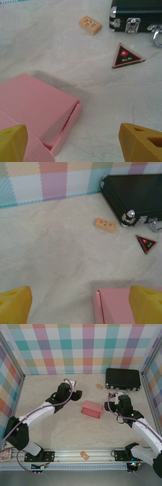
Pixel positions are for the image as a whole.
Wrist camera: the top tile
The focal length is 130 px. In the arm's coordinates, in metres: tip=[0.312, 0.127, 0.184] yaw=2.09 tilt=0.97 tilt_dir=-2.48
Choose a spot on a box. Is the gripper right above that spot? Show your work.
Box: pixel (28, 101)
Where the gripper would land: (92, 144)
Gap right in the picture ≈ -0.094 m
Gap up in the picture ≈ 0.064 m
Picture right, in the arm's axes = (cos(yaw), sin(yaw)) = (cos(2.09), sin(2.09)) = (-0.496, 0.868)
Picture up, in the arm's axes = (-sin(yaw), cos(yaw)) = (-0.868, -0.496)
Move = gap right × picture right + gap up × picture up = -0.094 × (-0.496, 0.868) + 0.064 × (-0.868, -0.496) = (-0.009, -0.113) m
New position = tip + move = (0.312, 0.127) + (-0.009, -0.113) = (0.303, 0.014) m
Distance to move = √((-0.009)² + (-0.113)²) = 0.113 m
Lined up (within 0.02 m)? 0.113 ≥ 0.02, so no
